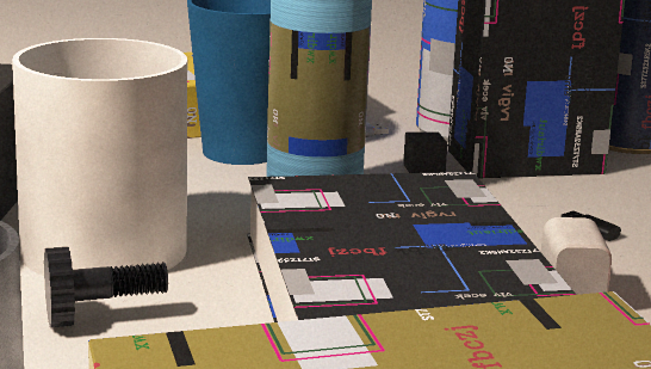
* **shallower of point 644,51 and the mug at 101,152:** The mug at 101,152.
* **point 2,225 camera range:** 52.1 cm.
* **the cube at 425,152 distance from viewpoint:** 85.4 cm.
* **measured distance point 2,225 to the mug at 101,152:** 14.0 cm.
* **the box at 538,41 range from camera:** 83.3 cm.
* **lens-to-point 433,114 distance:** 92.8 cm.
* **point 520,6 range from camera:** 82.3 cm.
